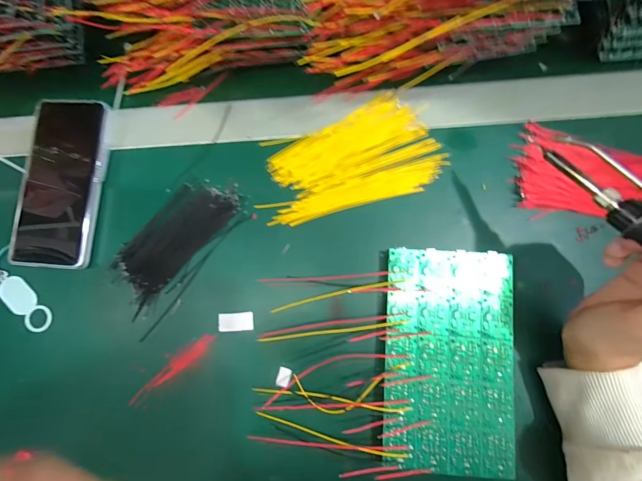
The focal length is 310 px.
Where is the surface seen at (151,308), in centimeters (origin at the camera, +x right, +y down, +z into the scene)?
(-15.5, 6.2, 28.7)

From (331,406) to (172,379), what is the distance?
0.460 ft

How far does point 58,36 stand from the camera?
0.943ft

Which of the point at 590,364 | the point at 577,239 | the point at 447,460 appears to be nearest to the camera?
the point at 590,364

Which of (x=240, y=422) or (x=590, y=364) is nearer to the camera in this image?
(x=590, y=364)

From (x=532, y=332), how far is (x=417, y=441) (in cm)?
13.6

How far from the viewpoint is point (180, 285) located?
287 millimetres

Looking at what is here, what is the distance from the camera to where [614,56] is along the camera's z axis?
291 mm

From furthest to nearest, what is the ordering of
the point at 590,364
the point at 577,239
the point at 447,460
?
the point at 577,239 > the point at 447,460 > the point at 590,364

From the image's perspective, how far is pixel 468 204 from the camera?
0.287m

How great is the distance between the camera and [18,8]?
234 mm

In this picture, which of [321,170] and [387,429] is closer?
[387,429]

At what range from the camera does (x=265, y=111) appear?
302mm

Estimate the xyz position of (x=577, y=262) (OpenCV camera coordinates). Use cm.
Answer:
(22.5, 2.0, 27.6)

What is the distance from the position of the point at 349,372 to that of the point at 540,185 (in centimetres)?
23.5

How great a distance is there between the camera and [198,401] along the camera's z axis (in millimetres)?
274

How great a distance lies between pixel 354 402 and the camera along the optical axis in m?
0.260

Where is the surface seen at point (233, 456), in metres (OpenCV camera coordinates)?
(-0.075, 0.185, 0.268)

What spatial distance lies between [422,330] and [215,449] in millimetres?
204

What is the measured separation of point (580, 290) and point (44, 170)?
58.0 cm

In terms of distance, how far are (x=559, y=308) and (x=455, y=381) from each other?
0.115m

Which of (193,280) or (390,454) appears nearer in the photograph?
(390,454)

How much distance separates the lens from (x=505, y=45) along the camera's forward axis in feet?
0.897
